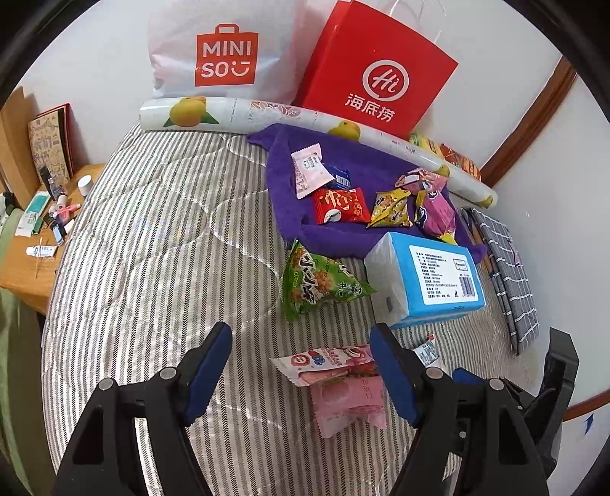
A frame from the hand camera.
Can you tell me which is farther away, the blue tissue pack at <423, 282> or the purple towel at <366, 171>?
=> It would be the purple towel.
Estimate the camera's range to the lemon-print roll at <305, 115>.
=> 30.1 centimeters.
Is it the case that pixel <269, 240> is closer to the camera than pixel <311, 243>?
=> no
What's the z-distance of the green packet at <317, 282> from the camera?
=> Around 18.8 centimeters.
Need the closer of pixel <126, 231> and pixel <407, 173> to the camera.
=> Pixel <126, 231>, it seems.
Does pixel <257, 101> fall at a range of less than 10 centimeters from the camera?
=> no
